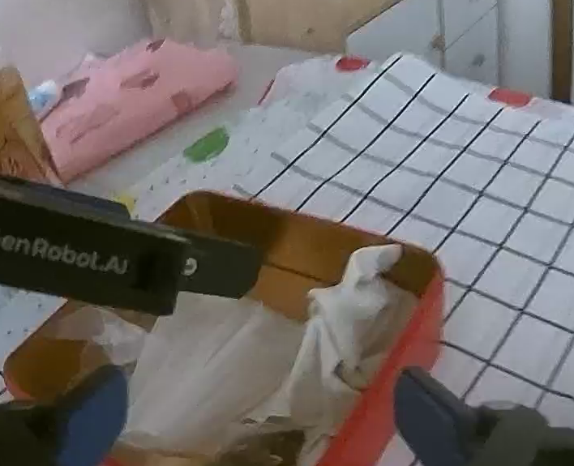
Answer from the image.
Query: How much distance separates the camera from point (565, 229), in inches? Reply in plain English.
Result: Seen from the camera, point (565, 229) lies at a depth of 15.9 inches.
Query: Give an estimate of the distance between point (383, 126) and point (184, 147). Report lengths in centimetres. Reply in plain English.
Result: The Euclidean distance from point (383, 126) to point (184, 147) measures 19.0 centimetres.
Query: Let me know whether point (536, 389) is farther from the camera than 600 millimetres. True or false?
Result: False
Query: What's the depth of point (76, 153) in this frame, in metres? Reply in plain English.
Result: Seen from the camera, point (76, 153) lies at a depth of 0.565 metres.
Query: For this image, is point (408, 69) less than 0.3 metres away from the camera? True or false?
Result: False
